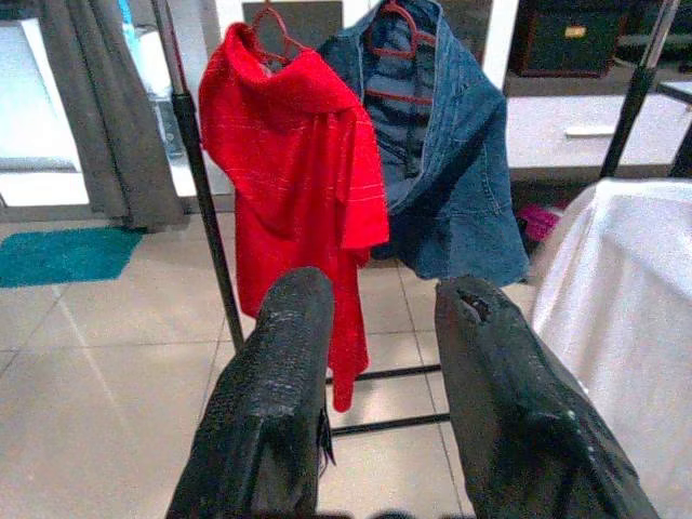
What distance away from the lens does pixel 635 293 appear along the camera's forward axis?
34.3 centimetres

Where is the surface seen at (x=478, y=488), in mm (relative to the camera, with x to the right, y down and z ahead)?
(21, 38, 73)

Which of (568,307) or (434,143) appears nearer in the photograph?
(568,307)

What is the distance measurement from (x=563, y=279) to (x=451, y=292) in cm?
36.1

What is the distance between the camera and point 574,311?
1.282ft

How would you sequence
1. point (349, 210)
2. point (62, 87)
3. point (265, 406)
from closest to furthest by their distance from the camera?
point (265, 406) → point (349, 210) → point (62, 87)

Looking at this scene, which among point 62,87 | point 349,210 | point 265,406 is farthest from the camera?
point 62,87

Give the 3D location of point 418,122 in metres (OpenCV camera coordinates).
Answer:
(0.098, -0.197, 0.647)

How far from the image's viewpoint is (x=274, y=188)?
690 mm

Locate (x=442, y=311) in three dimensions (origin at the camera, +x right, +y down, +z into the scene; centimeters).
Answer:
(1.9, 1.1, 9.1)

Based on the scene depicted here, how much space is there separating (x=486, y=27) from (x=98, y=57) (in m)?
1.08

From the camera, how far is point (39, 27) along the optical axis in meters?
1.22

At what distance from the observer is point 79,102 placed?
4.331 feet

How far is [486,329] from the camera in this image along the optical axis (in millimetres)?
74

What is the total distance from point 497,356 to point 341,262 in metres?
0.56

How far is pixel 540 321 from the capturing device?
1.392 ft

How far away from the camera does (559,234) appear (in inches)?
15.92

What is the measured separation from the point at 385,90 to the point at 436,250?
0.26 m

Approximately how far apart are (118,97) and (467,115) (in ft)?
3.93

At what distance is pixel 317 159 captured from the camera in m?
0.58

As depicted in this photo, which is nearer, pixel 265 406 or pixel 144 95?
pixel 265 406

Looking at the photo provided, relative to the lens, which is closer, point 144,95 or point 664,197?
point 664,197

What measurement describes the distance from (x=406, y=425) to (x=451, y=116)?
714mm
